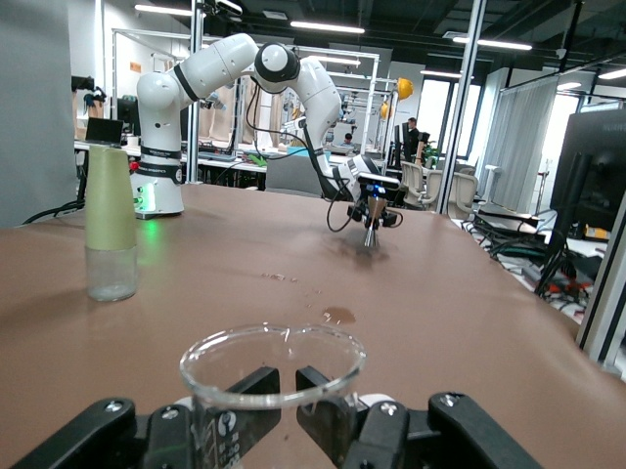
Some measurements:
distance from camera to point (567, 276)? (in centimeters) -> 92.7 centimeters.
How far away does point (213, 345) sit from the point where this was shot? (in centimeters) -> 13.7 centimeters.
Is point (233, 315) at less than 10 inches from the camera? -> Nope.
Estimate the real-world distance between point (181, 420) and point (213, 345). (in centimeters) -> 3.2 centimeters.
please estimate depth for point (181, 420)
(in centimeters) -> 10.8 centimeters.
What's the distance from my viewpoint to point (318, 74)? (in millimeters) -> 1008 millimeters.
